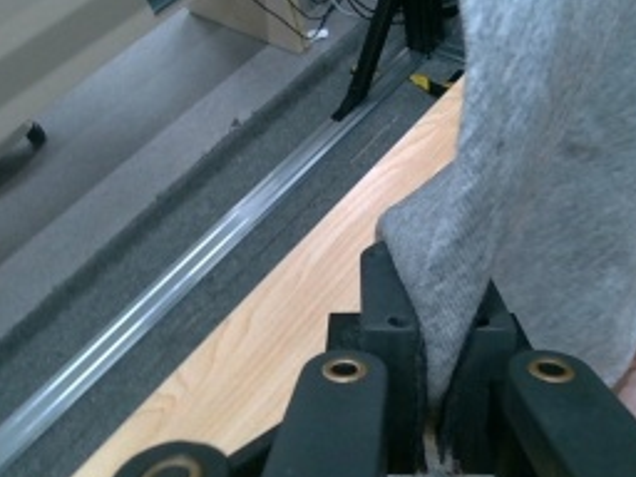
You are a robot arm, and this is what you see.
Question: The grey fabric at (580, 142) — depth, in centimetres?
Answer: Close to 13.3cm.

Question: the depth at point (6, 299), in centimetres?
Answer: Its depth is about 135.7cm.

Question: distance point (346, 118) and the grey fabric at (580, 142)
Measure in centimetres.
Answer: Somewhere around 135.7cm.

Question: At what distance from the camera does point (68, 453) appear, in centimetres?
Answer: Maybe 109.9cm.

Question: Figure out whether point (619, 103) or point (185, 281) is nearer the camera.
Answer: The nearer one is point (619, 103).

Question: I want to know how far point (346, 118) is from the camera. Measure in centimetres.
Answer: Depth: 145.7cm.

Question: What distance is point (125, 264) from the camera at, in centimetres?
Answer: It's 132.5cm away.

